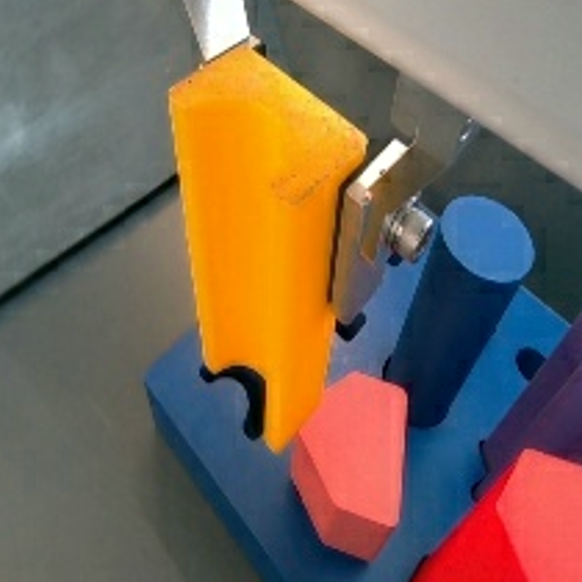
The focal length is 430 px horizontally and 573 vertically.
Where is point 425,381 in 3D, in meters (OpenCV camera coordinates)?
(0.071, 0.036, 0.231)

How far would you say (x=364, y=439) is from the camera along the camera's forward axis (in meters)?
0.196

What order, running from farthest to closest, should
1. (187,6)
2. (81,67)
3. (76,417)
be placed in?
1. (81,67)
2. (76,417)
3. (187,6)

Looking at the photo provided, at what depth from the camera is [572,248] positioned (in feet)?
1.166

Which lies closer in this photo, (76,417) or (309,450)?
(309,450)

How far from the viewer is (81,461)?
279 mm

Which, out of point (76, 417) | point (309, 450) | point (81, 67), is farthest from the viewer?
point (81, 67)

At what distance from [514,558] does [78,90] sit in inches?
15.57

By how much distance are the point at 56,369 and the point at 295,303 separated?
257 mm

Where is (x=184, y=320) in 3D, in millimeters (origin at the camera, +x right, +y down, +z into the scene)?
(-85, 18, 342)

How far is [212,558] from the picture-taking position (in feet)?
0.845

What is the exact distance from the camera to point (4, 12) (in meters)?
0.344

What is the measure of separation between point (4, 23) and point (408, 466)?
0.394m

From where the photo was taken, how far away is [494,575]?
0.454 ft

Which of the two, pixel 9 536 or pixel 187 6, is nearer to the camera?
pixel 187 6

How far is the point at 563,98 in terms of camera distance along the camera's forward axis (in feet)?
0.213

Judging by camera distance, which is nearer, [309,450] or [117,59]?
[309,450]

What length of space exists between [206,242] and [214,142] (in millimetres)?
29

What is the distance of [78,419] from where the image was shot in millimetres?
293

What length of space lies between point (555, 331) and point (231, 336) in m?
0.242

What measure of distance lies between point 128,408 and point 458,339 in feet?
0.726

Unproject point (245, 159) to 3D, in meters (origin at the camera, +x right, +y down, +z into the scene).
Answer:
(-0.014, -0.029, 0.130)

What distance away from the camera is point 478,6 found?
0.226ft
